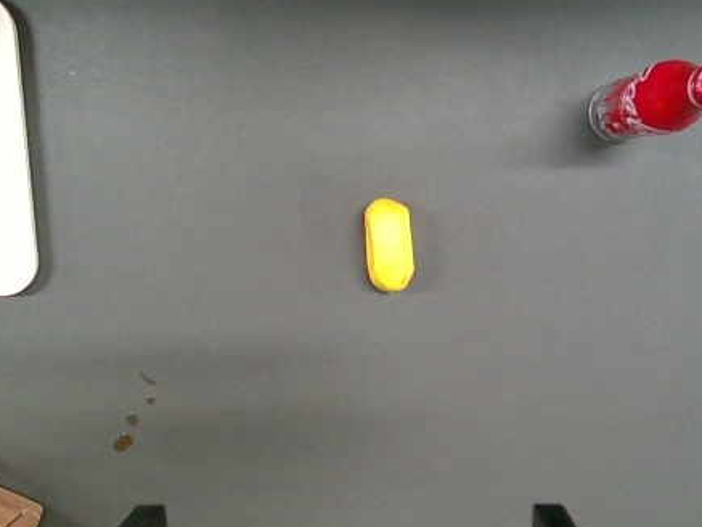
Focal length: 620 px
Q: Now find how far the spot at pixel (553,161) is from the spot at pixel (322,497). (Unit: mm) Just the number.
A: 395
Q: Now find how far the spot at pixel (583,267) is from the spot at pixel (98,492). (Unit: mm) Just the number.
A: 529
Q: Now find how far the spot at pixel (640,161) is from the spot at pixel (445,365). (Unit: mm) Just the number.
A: 259
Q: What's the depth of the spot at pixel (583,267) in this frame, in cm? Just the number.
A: 57.1
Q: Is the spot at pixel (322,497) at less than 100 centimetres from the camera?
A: yes
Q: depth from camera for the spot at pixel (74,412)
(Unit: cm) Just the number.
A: 61.3
